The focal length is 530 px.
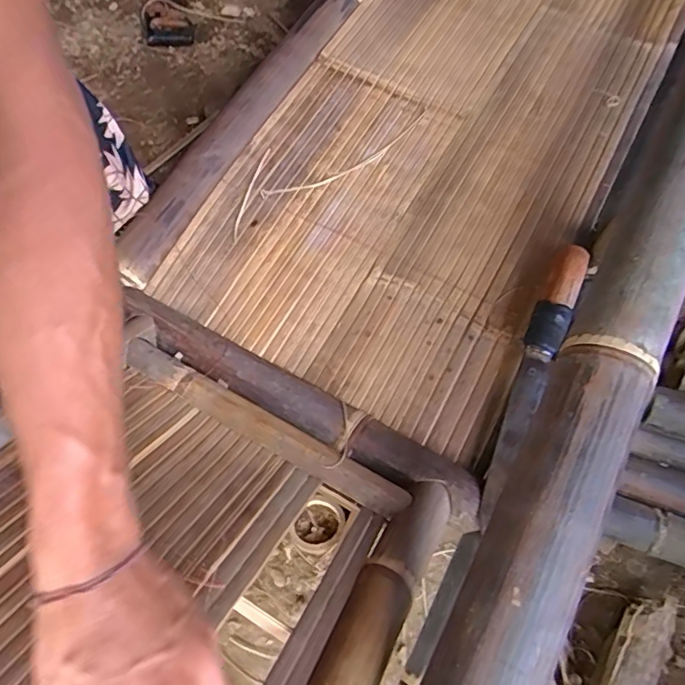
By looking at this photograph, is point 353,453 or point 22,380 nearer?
point 22,380

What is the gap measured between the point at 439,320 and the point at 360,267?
0.115m

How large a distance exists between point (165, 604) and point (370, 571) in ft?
0.712

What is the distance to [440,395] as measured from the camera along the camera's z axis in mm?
567

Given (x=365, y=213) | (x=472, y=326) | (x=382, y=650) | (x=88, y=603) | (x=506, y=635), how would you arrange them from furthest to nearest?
(x=365, y=213) → (x=472, y=326) → (x=382, y=650) → (x=506, y=635) → (x=88, y=603)

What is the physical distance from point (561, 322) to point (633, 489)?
34.8cm

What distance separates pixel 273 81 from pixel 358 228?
0.255 m

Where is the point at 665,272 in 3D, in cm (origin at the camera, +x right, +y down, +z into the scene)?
(25.7, -5.6, 42.0)

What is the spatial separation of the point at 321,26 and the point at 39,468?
74.8 centimetres

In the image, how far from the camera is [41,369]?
24.4 cm

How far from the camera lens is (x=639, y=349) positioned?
398mm

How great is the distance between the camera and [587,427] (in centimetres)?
37.6

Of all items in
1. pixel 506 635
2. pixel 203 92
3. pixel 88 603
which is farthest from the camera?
pixel 203 92

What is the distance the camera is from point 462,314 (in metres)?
0.597

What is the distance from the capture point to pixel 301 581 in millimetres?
784

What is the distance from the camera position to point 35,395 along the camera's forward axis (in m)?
0.243

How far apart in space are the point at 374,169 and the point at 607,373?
409 mm

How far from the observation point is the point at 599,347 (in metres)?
0.404

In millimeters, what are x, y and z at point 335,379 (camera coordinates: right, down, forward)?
(-8, 40, 581)

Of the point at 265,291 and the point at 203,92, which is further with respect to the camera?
the point at 203,92

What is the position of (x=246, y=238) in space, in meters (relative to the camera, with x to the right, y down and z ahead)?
(-0.118, -0.128, 0.654)

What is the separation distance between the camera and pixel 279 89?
2.382 feet

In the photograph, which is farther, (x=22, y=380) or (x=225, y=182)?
(x=225, y=182)
